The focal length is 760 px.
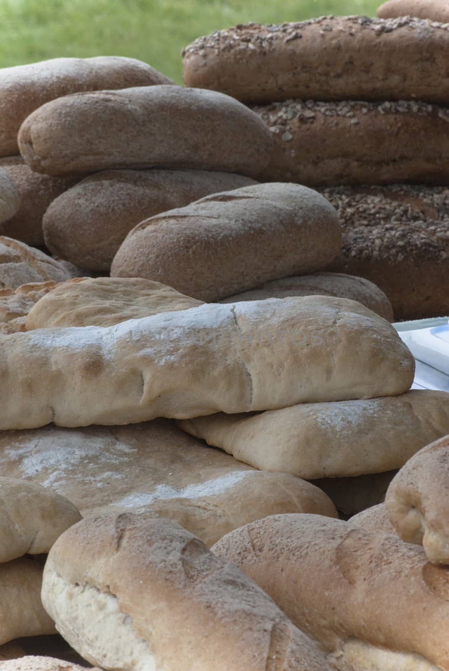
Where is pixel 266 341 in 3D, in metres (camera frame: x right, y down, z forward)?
(0.07, 0.01, 1.20)

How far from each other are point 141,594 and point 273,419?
57 centimetres

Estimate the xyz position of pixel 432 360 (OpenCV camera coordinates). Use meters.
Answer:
(0.46, 0.06, 1.70)

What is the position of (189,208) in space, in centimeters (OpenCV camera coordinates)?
(-10, -36, 218)

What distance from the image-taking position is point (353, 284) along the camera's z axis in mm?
2398

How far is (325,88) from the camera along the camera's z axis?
332cm

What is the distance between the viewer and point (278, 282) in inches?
89.3

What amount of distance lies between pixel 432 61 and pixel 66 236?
184 centimetres

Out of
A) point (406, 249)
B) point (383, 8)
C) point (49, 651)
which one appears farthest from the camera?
point (383, 8)

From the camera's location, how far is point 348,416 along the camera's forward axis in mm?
1122

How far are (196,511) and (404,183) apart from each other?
276cm

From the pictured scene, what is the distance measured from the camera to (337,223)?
240 centimetres

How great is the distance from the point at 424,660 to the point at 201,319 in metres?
0.74

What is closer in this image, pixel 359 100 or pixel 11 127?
pixel 11 127

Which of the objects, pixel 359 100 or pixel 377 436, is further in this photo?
pixel 359 100

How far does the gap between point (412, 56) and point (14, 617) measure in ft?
10.1

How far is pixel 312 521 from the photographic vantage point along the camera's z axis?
0.73m

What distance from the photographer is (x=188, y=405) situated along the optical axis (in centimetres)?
118

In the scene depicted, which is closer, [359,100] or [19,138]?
[19,138]

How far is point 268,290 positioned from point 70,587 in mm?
1606

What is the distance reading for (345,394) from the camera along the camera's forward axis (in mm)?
1184

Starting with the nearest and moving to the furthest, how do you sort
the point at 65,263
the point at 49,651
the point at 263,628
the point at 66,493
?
the point at 263,628 < the point at 49,651 < the point at 66,493 < the point at 65,263

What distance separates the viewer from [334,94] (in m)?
3.33
